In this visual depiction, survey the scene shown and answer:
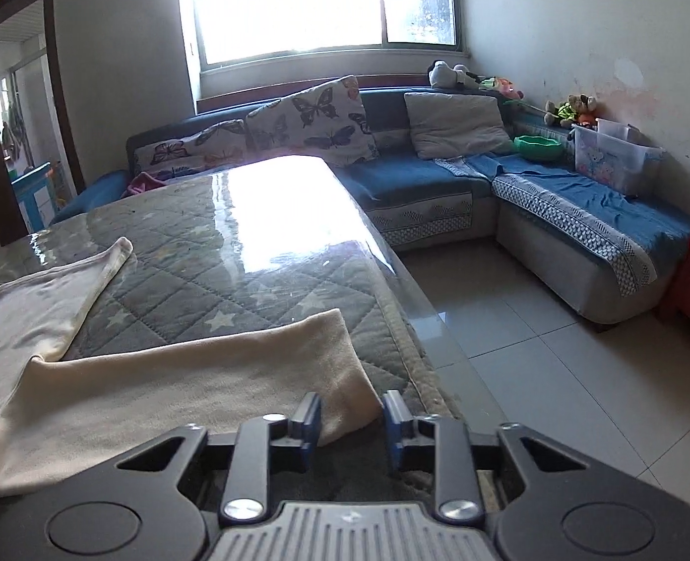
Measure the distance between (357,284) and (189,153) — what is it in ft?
5.656

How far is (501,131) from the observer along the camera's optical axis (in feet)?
6.029

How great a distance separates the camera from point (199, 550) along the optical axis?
42mm

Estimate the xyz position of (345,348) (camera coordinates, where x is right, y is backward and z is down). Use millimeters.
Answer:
(0, -188, 35)

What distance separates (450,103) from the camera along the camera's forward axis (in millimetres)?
1840

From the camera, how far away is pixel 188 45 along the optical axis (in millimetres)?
1677

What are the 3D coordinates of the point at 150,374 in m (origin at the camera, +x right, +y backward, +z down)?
(-0.118, -0.196, 0.054)

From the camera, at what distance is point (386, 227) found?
1478 mm

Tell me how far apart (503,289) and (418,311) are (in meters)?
1.256

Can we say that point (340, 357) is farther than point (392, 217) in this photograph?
No

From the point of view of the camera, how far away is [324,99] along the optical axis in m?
1.734

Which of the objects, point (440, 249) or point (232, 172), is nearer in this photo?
point (232, 172)

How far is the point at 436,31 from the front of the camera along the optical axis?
242.5 cm

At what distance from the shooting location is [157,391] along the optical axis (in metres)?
0.188

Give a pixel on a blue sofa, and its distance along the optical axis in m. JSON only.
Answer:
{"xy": [574, 202], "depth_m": 1.172}

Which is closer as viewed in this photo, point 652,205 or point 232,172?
point 232,172

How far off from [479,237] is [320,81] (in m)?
1.477

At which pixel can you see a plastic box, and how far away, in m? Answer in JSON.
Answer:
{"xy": [613, 155], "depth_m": 1.235}

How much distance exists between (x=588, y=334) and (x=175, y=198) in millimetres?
1298

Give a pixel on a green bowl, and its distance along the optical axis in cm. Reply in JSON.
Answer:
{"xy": [538, 148], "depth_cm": 157.7}
